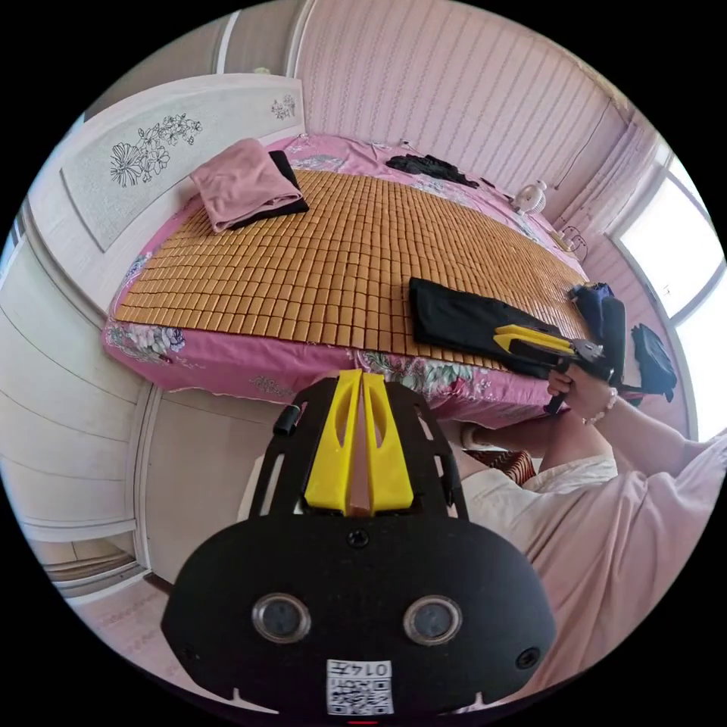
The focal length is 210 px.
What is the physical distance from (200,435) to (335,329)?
1011 millimetres

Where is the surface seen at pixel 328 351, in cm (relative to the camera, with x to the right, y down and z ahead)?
(-8.0, -4.3, 45.8)

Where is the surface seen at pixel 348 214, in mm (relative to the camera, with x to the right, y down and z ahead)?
(-63, -591, 680)

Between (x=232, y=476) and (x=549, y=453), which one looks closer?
(x=549, y=453)

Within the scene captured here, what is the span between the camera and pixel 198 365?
464 millimetres

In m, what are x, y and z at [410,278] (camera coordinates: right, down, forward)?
(0.131, -0.271, 0.583)

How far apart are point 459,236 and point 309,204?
0.649 metres

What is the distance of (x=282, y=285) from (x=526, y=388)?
0.764m

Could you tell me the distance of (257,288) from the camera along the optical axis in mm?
484

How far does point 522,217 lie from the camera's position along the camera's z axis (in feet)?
4.119

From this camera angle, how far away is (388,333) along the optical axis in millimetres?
495

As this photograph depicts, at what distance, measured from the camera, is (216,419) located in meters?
0.948

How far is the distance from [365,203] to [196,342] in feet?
2.702

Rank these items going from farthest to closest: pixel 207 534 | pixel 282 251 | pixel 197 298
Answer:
1. pixel 207 534
2. pixel 282 251
3. pixel 197 298

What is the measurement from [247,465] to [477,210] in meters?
1.979

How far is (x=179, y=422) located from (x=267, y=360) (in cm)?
97.2

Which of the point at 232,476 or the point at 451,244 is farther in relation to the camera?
the point at 232,476

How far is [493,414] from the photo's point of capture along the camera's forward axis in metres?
0.625

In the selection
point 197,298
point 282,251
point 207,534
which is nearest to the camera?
point 197,298

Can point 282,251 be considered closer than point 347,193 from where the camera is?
Yes

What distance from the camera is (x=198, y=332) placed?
417 mm

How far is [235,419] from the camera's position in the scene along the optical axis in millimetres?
973

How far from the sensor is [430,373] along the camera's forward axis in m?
0.499
